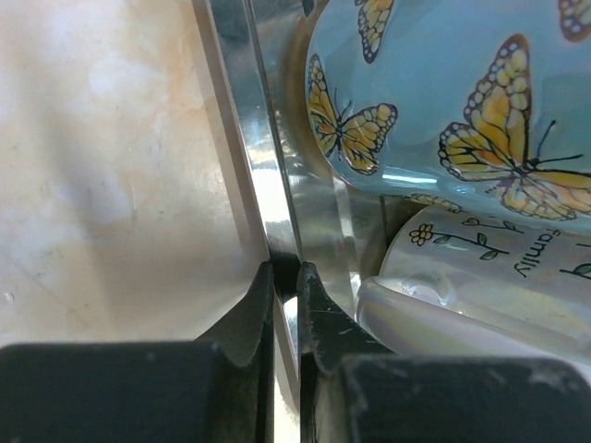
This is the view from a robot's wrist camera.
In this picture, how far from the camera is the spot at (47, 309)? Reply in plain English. The z-distance from the camera to the spot at (47, 309) is 4.4 inches.
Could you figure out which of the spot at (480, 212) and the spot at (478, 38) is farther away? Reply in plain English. Out of the spot at (480, 212) and the spot at (478, 38), the one further from the camera is the spot at (480, 212).
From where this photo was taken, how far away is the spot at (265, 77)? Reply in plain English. The camera's distance to the spot at (265, 77) comes out to 5.4 inches.
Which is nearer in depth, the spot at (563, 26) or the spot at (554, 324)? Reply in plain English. The nearer to the camera, of the spot at (563, 26) and the spot at (554, 324), is the spot at (563, 26).
